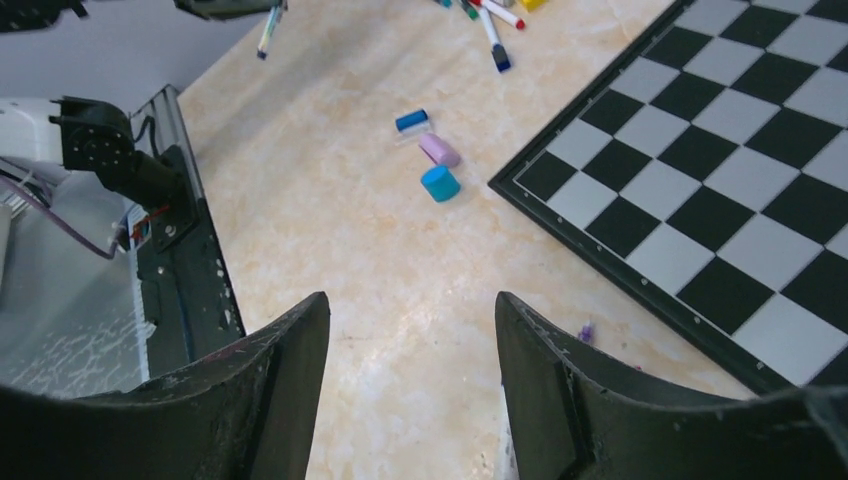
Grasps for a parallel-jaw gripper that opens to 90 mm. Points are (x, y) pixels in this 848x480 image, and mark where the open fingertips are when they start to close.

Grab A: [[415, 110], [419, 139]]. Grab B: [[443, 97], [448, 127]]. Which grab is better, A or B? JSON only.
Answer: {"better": "A", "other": "misses"}

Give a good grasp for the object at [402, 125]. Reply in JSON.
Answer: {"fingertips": [[389, 139], [442, 111]]}

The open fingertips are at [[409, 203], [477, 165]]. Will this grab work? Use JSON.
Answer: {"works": true}

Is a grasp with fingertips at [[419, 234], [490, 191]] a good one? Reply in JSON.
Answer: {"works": false, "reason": "misses"}

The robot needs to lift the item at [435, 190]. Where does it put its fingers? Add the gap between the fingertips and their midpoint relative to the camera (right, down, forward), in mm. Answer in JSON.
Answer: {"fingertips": [[415, 198], [476, 181]], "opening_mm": 59, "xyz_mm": [18, -47, 387]}

